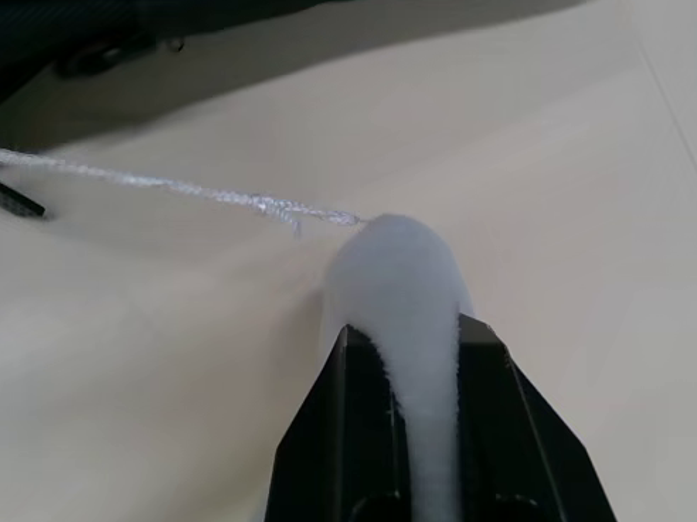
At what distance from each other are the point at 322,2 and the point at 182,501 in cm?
12.1

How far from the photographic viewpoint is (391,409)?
0.210 ft

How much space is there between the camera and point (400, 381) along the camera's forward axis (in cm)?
6.8

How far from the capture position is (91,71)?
11.9 centimetres

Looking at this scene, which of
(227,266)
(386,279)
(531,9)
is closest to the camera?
(386,279)

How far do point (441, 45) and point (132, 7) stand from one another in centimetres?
10.3

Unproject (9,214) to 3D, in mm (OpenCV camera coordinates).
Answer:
(-69, -9, 113)

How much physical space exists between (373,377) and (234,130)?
86mm

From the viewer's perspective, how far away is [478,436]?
61 mm

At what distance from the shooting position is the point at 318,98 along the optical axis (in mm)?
150

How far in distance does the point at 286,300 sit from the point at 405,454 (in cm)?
7.5

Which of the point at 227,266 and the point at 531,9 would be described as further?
the point at 531,9

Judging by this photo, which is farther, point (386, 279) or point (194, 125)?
point (194, 125)

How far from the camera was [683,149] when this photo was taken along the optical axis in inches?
8.89

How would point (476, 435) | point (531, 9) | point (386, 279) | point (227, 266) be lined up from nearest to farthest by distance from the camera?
point (476, 435)
point (386, 279)
point (227, 266)
point (531, 9)

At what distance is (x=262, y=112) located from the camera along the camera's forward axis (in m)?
0.140

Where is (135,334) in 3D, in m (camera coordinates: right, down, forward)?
(-0.046, 0.016, 0.119)

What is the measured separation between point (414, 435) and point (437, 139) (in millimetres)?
117

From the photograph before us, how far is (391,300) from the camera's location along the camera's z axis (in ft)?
0.270

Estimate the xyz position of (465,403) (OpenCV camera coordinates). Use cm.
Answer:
(1.4, 1.7, 6.5)

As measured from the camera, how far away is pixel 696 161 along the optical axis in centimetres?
22.8

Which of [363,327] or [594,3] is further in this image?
[594,3]

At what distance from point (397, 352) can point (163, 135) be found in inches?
3.26
